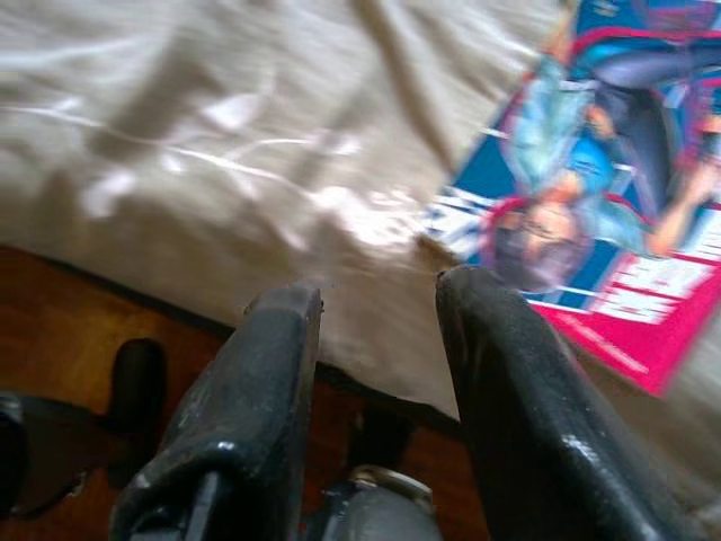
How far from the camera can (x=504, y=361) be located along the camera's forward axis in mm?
65

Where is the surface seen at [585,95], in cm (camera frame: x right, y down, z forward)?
(12.8, -9.6, 25.1)

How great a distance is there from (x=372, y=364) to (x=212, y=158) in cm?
15.7

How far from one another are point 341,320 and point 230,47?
0.177m

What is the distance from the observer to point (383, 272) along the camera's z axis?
10.51 inches

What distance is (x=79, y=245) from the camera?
0.296 m

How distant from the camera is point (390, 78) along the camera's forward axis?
0.884ft

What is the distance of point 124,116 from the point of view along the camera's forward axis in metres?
0.259

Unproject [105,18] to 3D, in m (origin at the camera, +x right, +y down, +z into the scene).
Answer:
(-0.150, -0.148, 0.267)

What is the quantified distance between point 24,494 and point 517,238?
45.6 cm

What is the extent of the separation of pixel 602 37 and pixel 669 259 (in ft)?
0.434

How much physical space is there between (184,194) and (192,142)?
0.099 feet

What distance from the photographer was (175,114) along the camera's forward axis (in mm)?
261

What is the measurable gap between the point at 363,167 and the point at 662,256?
17.1 cm

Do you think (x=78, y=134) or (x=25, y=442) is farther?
(x=25, y=442)

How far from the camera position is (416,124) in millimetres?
265

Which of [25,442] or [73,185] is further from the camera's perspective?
[25,442]

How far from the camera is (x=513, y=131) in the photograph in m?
0.254

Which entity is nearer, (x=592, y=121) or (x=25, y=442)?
(x=592, y=121)

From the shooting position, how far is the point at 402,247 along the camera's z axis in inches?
10.21

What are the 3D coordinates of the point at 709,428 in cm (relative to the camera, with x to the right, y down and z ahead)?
(18.9, 8.7, 24.0)
